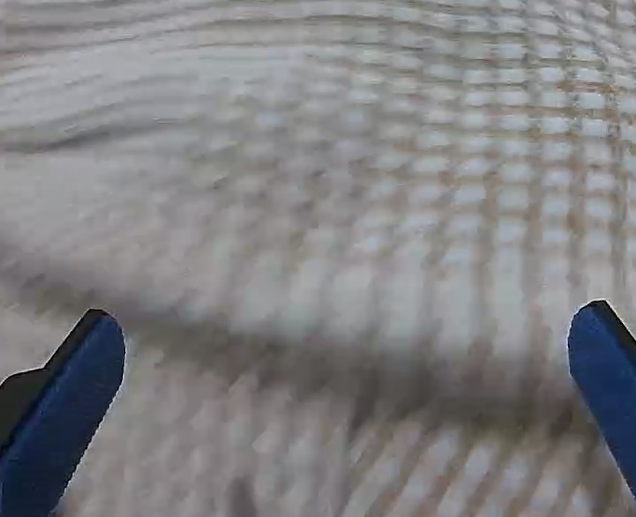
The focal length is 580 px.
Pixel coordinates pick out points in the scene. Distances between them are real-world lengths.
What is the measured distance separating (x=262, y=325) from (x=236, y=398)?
0.022 m

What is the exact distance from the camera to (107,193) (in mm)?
175

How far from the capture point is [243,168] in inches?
6.67

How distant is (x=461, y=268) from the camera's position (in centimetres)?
15.5

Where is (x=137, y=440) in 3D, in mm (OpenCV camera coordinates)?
(-54, 57, 163)

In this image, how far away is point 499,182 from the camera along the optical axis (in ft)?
0.540

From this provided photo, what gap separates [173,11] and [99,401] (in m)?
0.171

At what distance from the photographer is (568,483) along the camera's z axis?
0.135 metres

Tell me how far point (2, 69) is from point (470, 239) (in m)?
0.212

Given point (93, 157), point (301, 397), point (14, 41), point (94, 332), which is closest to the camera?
point (94, 332)

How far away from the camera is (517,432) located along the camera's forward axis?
0.464 ft

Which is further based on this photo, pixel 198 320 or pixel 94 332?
pixel 198 320

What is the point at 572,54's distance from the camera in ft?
0.574

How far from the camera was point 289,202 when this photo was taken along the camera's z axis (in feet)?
0.546

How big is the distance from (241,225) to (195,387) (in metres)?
0.049

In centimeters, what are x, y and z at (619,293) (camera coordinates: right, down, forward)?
(8.3, 1.2, 14.4)

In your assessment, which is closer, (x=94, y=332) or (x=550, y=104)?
(x=94, y=332)

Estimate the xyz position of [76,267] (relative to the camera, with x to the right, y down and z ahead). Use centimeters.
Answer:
(-7.6, 0.5, 17.0)

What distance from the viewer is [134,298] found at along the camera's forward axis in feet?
0.548

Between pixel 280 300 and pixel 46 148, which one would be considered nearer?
pixel 280 300

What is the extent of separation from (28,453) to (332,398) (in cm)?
9.0

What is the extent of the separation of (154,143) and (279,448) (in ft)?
0.330

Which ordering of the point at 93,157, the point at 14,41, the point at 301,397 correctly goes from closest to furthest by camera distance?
the point at 301,397
the point at 93,157
the point at 14,41
